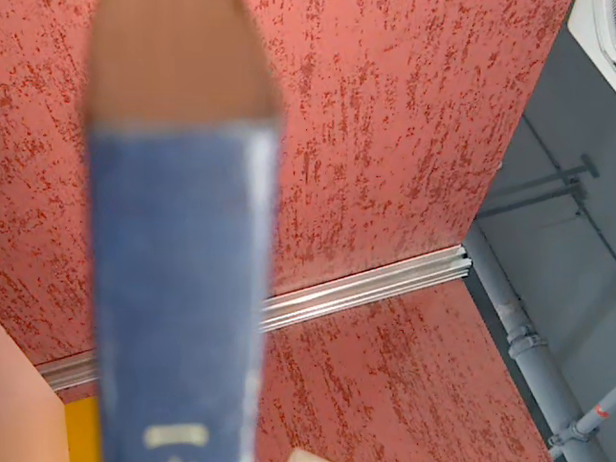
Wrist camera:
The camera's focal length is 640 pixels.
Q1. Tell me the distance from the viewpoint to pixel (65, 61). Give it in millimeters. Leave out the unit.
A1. 506

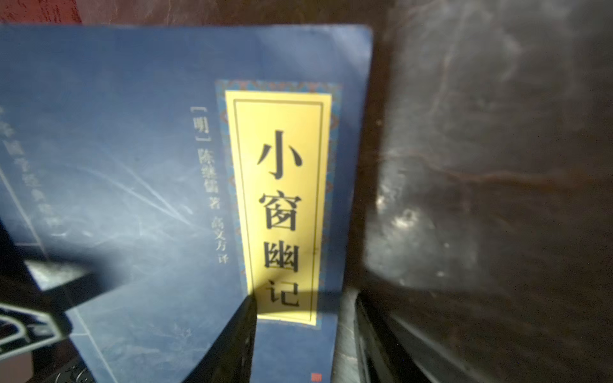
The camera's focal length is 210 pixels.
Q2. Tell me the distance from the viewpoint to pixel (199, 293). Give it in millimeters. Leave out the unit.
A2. 100

